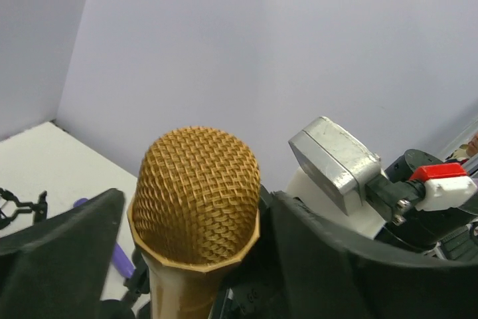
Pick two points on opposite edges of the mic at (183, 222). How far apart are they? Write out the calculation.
True span ≈ 4.7 cm
Endpoints: (129, 222), (258, 222)
Span in pixels = 258 - 129 = 129 px
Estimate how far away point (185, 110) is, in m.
0.829
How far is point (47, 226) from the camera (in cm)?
9.3
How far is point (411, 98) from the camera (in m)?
0.663
